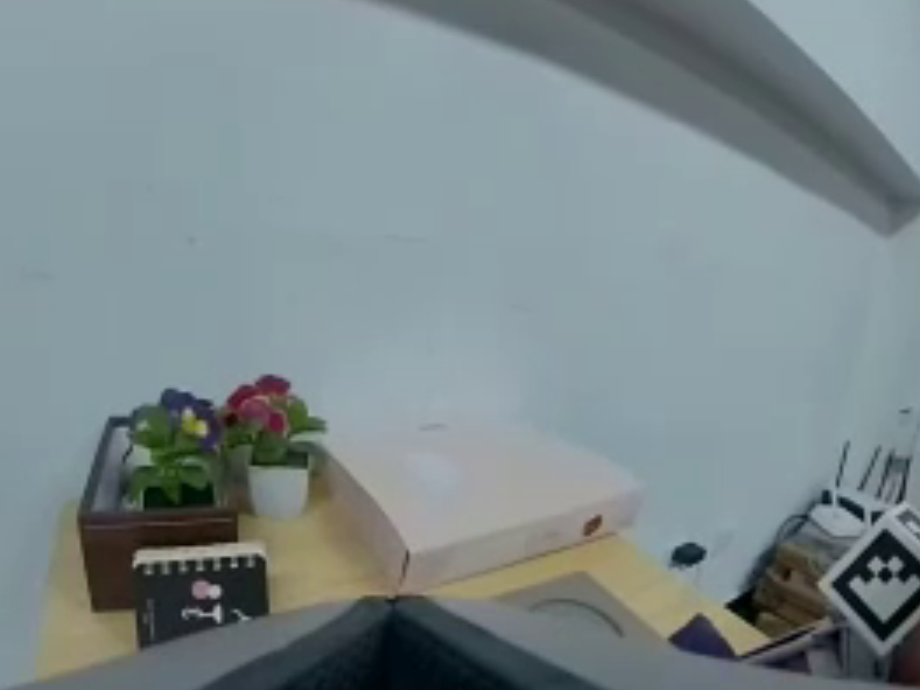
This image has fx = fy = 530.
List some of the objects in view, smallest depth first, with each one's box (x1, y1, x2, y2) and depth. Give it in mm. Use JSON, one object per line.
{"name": "brown wooden planter box", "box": [77, 417, 238, 613], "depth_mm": 369}
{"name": "green potted plant", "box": [126, 389, 224, 511], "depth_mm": 424}
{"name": "white cardboard box", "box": [325, 424, 640, 592], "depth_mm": 506}
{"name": "green potted plant", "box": [224, 375, 325, 518], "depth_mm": 518}

